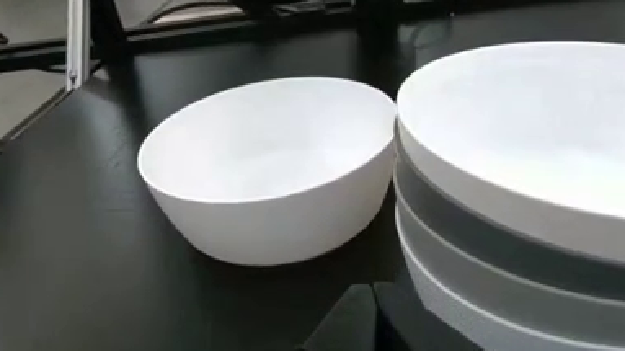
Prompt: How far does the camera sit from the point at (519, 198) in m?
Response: 0.15

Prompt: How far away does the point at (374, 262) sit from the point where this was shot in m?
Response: 0.28

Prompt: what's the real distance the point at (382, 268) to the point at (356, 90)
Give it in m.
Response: 0.13

